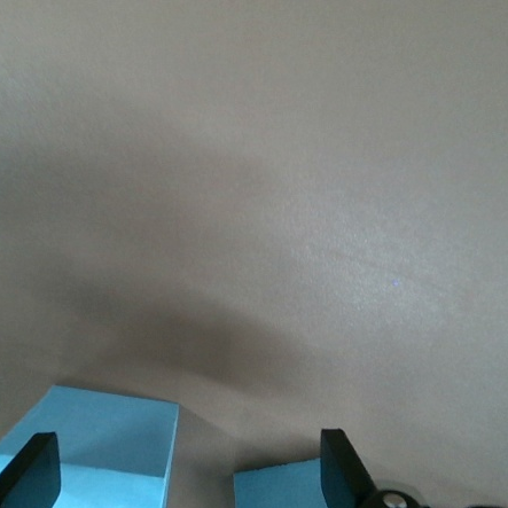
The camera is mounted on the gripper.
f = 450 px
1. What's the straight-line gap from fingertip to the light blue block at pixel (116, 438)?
About 2.9 centimeters.
